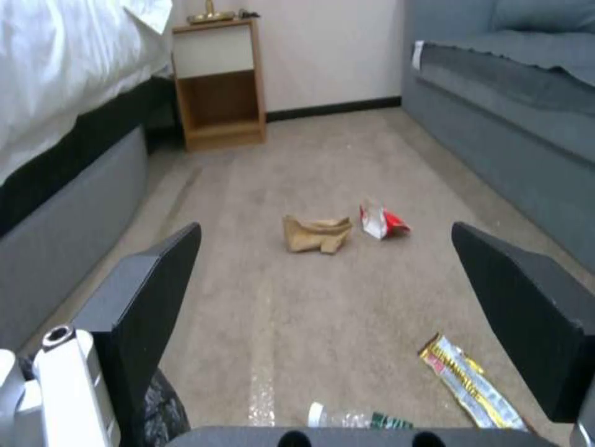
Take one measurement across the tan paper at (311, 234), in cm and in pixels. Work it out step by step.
Physical size ≈ 17.1 cm
Edge pixels: (284, 234), (348, 236)
Size in pixels = √((348 - 284)² + (236 - 234)²) = 64 px
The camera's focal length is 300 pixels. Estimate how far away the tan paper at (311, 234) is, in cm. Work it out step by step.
Distance from the camera = focal length × physical size / size in pixels = 300 × 17.1 / 64 = 80.2 cm
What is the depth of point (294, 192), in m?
1.100
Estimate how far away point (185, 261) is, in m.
0.123
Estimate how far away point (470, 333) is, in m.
0.571
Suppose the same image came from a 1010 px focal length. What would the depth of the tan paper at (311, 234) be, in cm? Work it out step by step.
Distance from the camera = focal length × physical size / size in pixels = 1010 × 17.1 / 64 = 269.9 cm
